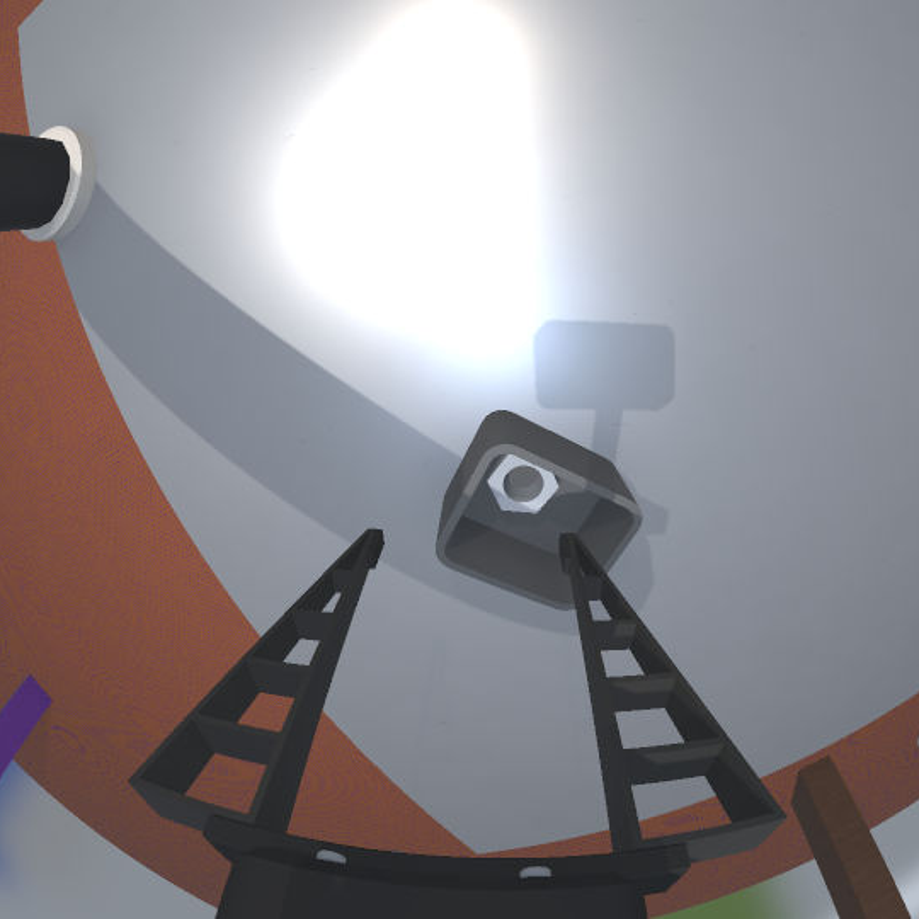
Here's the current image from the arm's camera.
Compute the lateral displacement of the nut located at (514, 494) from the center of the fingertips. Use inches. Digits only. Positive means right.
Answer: +0.8
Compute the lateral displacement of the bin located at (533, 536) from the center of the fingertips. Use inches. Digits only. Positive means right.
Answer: +1.3
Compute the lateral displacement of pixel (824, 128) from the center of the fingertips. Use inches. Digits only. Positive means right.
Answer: +9.2
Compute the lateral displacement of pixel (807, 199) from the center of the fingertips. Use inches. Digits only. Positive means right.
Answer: +8.6
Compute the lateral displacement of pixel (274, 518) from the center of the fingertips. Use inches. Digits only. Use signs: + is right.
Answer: -6.1
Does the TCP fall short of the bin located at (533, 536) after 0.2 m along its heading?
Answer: No.
